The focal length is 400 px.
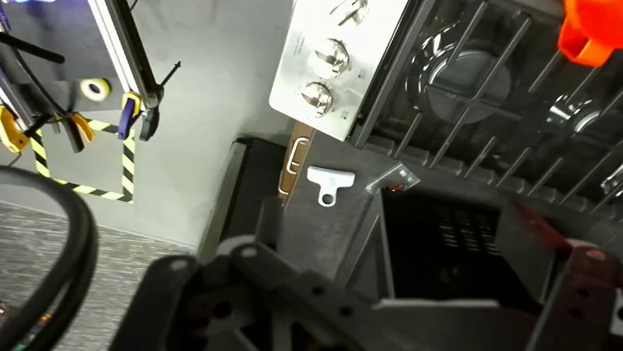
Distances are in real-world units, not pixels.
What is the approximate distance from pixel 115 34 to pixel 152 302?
2.203ft

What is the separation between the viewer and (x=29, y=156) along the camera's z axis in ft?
6.63

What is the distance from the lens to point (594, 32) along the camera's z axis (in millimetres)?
399

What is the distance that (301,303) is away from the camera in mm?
87

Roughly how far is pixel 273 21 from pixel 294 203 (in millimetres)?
944

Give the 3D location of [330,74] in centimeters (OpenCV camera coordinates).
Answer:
(2.7, -14.3, 55.8)

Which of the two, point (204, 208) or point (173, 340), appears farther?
point (204, 208)

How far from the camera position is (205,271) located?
0.11m

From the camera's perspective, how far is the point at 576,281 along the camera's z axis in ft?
0.31

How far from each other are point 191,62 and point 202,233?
1.06 metres

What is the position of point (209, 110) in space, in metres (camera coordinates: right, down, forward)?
(-0.454, -0.286, 1.766)

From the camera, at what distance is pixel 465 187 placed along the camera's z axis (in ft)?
2.47

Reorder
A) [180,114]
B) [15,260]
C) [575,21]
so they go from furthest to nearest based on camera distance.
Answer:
1. [15,260]
2. [180,114]
3. [575,21]

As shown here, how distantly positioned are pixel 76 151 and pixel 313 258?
1.861 feet

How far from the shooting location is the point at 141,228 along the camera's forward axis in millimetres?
2309

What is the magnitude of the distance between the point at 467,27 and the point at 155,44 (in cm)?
141.8

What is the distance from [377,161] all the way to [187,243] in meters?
1.90

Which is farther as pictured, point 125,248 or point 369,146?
point 125,248

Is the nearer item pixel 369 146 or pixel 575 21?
pixel 575 21

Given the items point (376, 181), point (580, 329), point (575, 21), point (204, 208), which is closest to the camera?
point (580, 329)

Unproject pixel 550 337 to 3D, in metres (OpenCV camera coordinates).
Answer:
(0.045, 0.031, 0.074)

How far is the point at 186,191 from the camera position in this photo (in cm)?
208.8

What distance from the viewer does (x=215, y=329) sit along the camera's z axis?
0.379 feet
